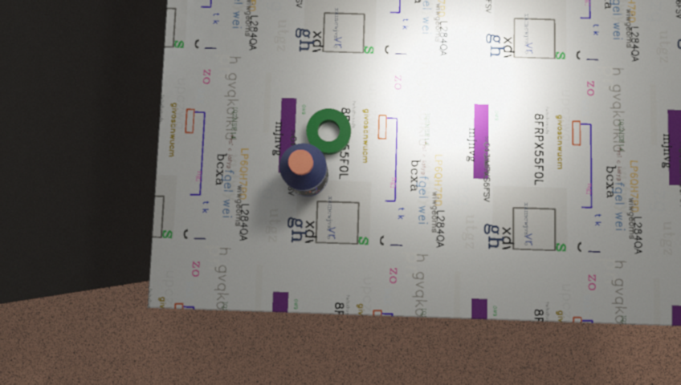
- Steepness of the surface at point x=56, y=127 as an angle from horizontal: 90 degrees
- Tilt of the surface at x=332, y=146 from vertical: 90 degrees
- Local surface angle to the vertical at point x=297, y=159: 90 degrees
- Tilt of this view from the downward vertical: 6 degrees
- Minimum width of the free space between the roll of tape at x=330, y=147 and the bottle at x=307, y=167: 0.8 cm
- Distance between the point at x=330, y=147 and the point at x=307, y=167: 13.1 cm
